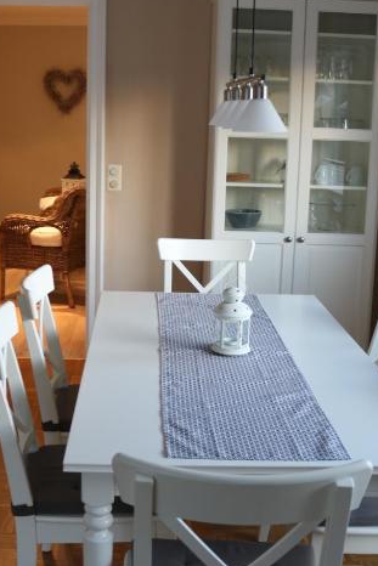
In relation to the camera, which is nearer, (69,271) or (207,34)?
(207,34)

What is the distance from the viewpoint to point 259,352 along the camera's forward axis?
241 centimetres

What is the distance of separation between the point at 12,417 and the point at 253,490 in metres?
0.94

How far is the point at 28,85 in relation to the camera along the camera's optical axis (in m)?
8.57

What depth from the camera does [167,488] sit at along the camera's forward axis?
1.33m

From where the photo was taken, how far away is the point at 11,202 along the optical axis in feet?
29.1

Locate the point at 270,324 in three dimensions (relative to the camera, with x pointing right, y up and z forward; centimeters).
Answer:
(29, -15, 272)

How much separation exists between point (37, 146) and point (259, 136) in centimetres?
528

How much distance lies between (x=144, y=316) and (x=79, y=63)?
640 cm

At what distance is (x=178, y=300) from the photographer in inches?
119

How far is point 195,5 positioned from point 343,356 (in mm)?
2442

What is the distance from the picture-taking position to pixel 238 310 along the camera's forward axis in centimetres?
232

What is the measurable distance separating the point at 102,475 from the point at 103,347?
2.48 feet

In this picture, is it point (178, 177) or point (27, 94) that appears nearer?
point (178, 177)

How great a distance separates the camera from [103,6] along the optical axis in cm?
405

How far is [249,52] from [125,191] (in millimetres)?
1026

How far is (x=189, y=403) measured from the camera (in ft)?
6.47

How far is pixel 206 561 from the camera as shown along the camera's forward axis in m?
1.42

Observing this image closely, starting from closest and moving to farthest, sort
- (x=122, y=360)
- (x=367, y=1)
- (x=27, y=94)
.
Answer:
(x=122, y=360) < (x=367, y=1) < (x=27, y=94)

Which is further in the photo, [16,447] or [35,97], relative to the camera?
[35,97]

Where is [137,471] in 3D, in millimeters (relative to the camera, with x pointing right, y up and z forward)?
(-89, -326, 1340)

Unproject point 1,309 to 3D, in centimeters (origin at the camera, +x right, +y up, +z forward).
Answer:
(-54, -7, 217)

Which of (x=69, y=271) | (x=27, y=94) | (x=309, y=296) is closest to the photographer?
(x=309, y=296)
